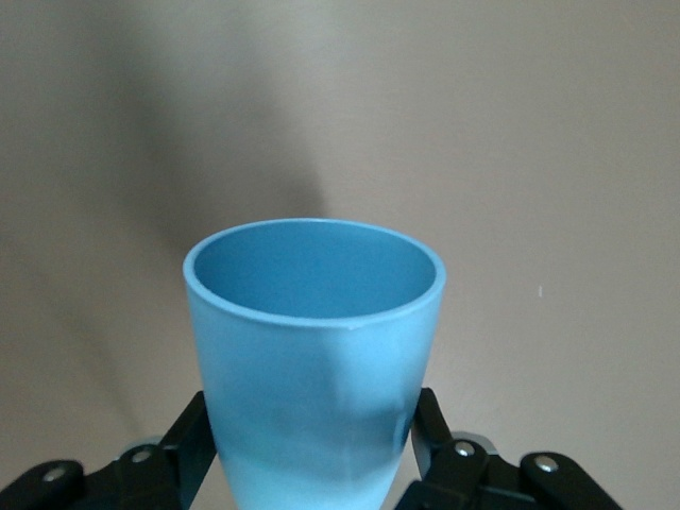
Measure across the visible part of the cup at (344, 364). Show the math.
True size: about 7.0 cm
Opposite edges: (199, 364), (426, 364)
Size in pixels = 426 - 199 = 227 px
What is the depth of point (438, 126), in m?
0.257
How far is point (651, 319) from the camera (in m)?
0.274
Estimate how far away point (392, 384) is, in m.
0.119
